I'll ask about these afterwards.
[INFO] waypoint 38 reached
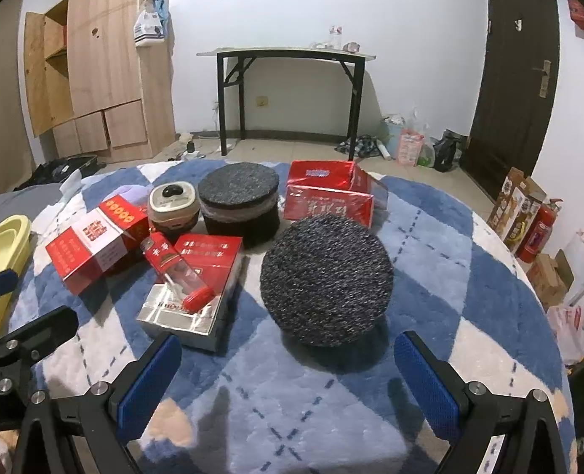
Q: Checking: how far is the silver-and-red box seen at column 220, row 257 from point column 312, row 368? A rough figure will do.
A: Roughly 4 inches.
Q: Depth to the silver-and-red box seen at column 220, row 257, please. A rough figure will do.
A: Roughly 8 inches.
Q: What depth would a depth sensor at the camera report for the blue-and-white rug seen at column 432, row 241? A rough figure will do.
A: Roughly 9 inches.
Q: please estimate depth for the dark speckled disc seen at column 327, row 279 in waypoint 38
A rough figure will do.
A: Roughly 5 inches.
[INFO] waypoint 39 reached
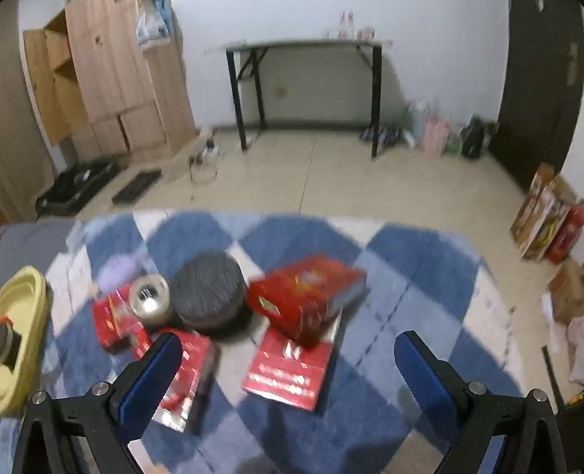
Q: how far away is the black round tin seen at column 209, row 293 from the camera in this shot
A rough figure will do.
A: Roughly 9 inches.
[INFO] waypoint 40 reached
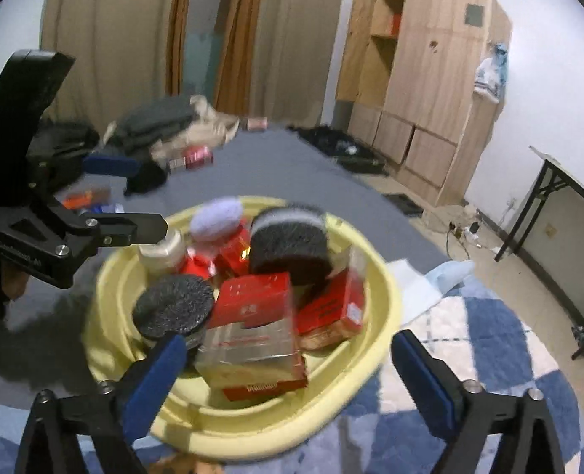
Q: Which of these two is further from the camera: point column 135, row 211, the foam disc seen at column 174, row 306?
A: Point column 135, row 211.
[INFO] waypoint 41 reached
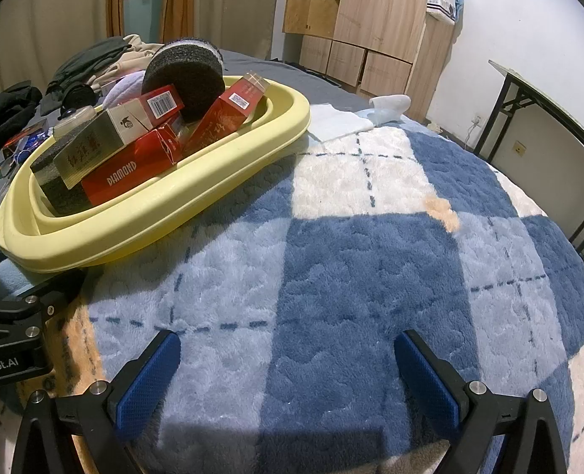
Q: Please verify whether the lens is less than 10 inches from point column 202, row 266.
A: Yes.
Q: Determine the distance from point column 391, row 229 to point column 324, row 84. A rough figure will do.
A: Roughly 12 inches.
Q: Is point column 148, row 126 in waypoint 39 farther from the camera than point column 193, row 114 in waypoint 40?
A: Yes.
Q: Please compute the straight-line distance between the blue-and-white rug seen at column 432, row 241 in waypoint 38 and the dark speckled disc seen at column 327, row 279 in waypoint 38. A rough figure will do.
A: Roughly 6 inches.
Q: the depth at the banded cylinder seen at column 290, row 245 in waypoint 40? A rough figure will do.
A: Roughly 7 inches.
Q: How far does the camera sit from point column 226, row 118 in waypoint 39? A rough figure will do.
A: Roughly 74 inches.
